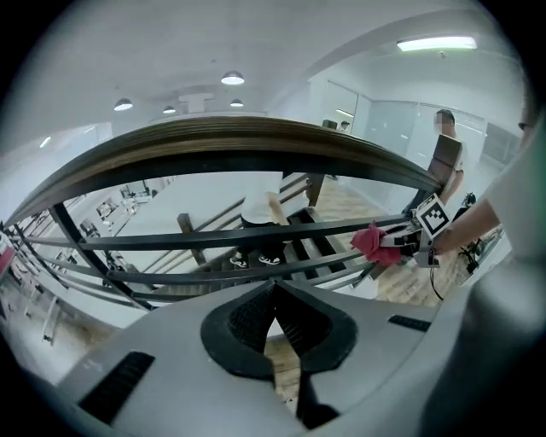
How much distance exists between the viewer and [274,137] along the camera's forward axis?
160 mm

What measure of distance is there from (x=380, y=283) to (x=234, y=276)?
1.456 metres

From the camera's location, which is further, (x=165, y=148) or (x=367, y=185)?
(x=367, y=185)

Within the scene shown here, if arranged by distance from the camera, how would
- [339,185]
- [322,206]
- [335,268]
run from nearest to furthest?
[335,268] < [322,206] < [339,185]

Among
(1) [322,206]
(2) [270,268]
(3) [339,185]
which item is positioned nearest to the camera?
(2) [270,268]

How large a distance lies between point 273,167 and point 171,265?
3358 millimetres

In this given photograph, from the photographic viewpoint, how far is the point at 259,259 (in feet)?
6.192

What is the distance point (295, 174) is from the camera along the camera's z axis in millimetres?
1807

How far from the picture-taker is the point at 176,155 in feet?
0.464

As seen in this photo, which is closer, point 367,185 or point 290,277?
point 290,277

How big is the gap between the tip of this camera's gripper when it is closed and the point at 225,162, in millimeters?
163

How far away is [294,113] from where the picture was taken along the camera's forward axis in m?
2.654

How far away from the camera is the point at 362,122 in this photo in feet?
7.858

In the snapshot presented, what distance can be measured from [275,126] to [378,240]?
0.336 metres

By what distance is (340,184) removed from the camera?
3.412 m

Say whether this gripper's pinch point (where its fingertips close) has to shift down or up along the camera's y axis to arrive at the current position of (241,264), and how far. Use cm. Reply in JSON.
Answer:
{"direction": "down", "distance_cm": 67.5}

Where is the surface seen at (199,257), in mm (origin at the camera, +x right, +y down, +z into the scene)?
(-1502, 778, 2293)

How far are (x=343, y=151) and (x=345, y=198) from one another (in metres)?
2.882

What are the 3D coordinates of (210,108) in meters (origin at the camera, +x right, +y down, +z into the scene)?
(-3.061, -5.189, 4.646)

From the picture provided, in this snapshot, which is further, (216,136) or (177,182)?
(177,182)

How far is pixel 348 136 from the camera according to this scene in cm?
18.3

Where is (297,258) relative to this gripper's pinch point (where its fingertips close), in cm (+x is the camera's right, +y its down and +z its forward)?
(28.4, 47.0, 152.3)

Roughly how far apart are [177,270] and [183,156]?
3.364 meters

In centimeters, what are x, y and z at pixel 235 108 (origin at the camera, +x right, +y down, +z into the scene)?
(-196.3, -538.8, 508.1)

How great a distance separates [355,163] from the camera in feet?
0.678

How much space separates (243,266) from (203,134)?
2.005 metres

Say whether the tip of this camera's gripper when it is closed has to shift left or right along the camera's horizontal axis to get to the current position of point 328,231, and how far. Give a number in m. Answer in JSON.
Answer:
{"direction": "right", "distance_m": 0.148}
